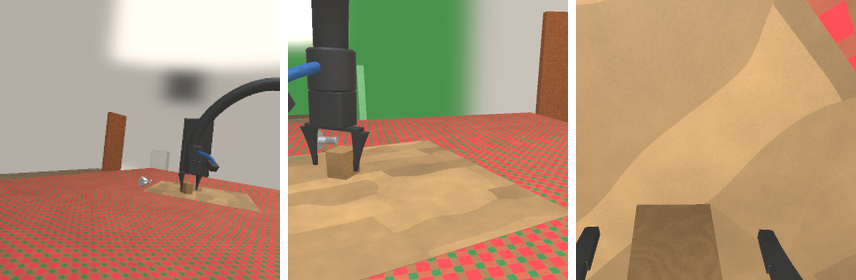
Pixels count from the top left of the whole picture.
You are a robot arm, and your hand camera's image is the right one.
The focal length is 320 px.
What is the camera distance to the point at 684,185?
0.448 ft

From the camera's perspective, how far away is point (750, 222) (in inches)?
5.98

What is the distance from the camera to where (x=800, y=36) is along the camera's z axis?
113 mm

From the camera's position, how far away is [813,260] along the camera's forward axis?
0.560ft

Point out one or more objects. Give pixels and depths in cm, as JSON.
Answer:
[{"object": "block", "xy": [674, 273], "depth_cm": 10.8}]

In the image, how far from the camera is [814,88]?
12.3cm

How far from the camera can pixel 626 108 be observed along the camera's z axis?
0.116 metres
